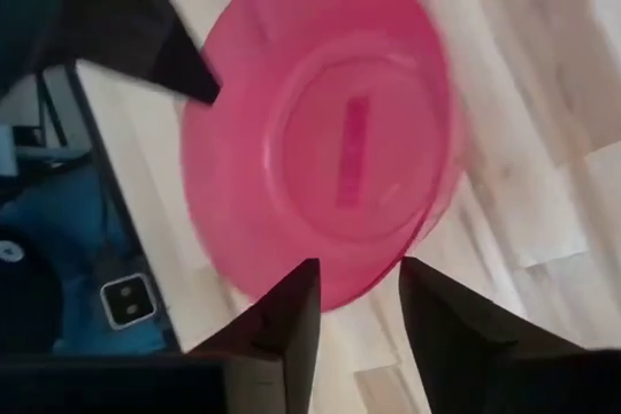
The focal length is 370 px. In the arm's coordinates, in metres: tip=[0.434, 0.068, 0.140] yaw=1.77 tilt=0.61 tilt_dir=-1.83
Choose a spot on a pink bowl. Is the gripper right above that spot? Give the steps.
Pink bowl: pixel (290, 165)
Where the gripper would land: (469, 220)
Offset right in the image ≈ -0.064 m
Offset up in the image ≈ 0.032 m
Image right, in the arm's axes = (cos(yaw), sin(yaw)) = (cos(1.77), sin(1.77)) = (-0.198, 0.980)
Image up, in the arm's axes = (-sin(yaw), cos(yaw)) = (-0.980, -0.198)
Move = offset right × image right + offset up × image up = -0.064 × (-0.198, 0.980) + 0.032 × (-0.980, -0.198) = (-0.019, -0.069) m
Goal = tip + move = (0.434, 0.068) + (-0.019, -0.069) = (0.415, -0.001) m
Distance to move = √((-0.019)² + (-0.069)²) = 0.072 m
Lined up (within 0.02 m)? 0.072 ≥ 0.02, so no
